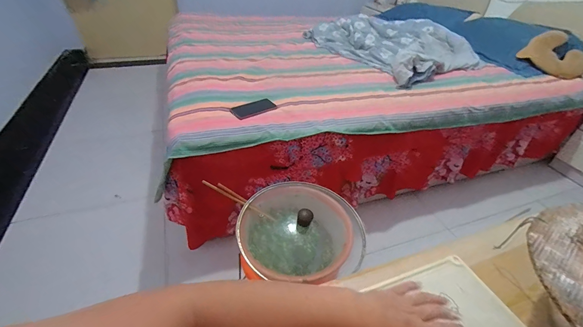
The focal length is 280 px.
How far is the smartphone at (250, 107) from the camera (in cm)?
100.9
